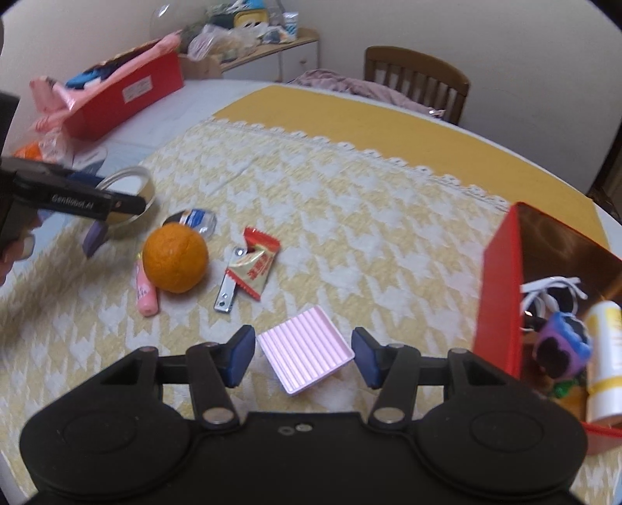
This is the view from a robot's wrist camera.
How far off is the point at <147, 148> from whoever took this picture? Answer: About 38.6 cm from the camera.
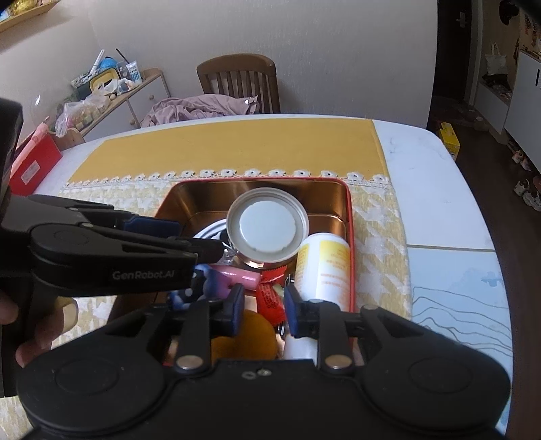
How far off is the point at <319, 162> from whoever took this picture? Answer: About 33.9 cm from the camera.
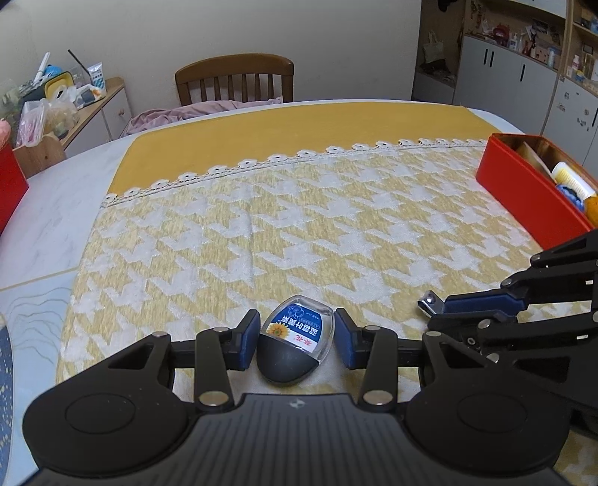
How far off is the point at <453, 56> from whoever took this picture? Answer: About 203.5 cm from the camera.
